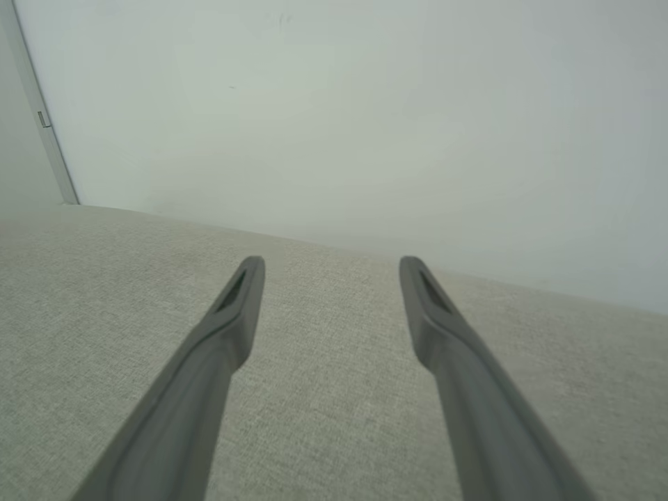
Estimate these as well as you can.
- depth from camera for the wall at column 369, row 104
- 0.479m
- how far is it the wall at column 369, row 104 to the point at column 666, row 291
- 0.466m
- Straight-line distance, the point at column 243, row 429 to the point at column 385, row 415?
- 0.074m
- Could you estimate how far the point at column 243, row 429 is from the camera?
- 0.171m
